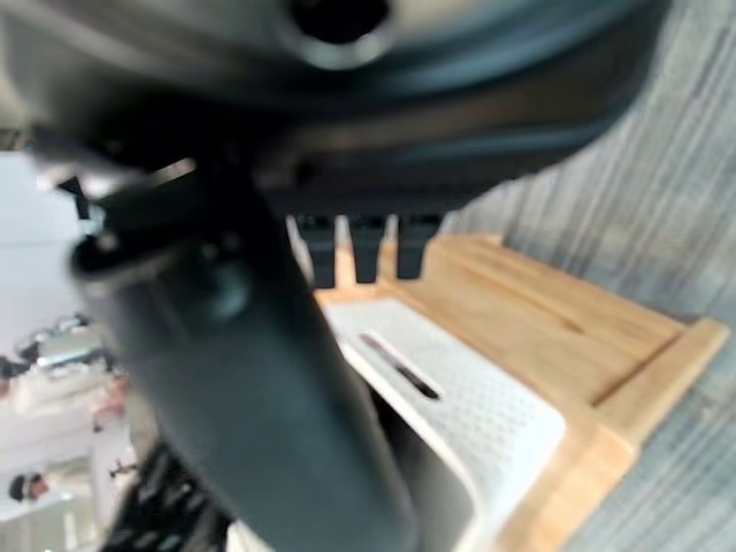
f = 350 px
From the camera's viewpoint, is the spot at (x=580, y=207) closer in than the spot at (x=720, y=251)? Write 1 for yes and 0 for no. 0
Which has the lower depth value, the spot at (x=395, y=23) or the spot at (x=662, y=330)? The spot at (x=395, y=23) is closest.
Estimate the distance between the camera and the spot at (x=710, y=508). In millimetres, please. Close to 582 millimetres.
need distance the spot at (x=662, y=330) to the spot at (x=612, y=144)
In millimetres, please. Around 357 millimetres, point to point.
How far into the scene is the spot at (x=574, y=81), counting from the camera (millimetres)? Close to 53 millimetres.
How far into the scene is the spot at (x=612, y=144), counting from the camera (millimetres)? Around 611 millimetres.
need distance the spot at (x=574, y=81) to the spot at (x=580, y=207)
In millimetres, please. Approximately 735 millimetres.
